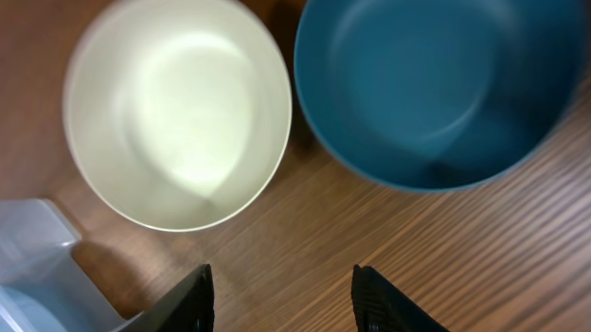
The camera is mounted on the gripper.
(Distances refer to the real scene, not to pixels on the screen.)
### How far off is pixel (239,135) from pixel (469,108)? A rough figure will do.
21 centimetres

### What's the range from the camera to pixel (469,108)? A rough figure will do.
27 centimetres

### distance from camera to pixel (547,311)? A rough figure will do.
27 centimetres

### Let me check the distance from pixel (309,226) to pixel (247,280). A rough figure will do.
8 centimetres

### I want to know how far pixel (247,280) is from the camera. A rough figure will do.
30 centimetres

